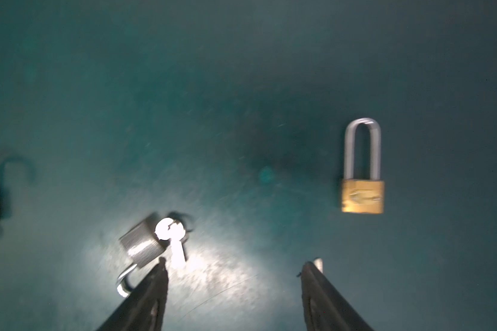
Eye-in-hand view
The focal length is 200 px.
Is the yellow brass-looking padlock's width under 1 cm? No.
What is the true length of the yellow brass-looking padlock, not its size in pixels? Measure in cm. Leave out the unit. 7.4
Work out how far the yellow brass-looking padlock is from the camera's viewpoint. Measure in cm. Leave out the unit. 16.4
